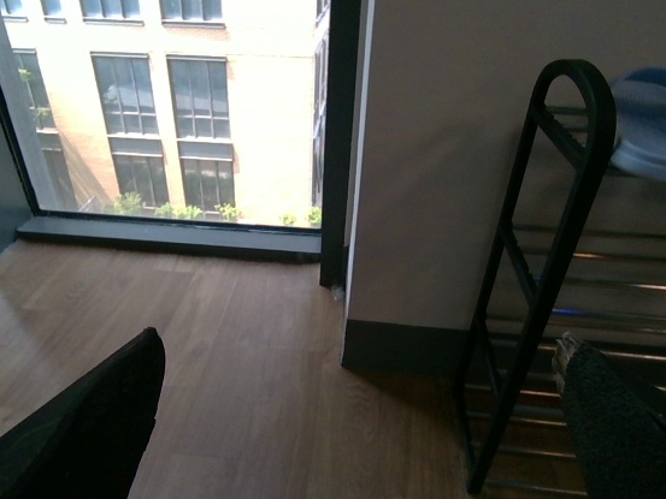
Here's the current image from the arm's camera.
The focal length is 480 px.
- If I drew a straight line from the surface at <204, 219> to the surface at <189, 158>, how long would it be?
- 6.0 in
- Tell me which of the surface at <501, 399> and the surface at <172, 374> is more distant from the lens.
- the surface at <172, 374>
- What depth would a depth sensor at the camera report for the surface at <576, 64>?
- 15.4 in
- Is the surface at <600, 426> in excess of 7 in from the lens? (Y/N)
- N
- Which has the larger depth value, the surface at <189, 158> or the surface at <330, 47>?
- the surface at <189, 158>
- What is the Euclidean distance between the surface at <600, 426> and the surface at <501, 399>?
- 17.8 in
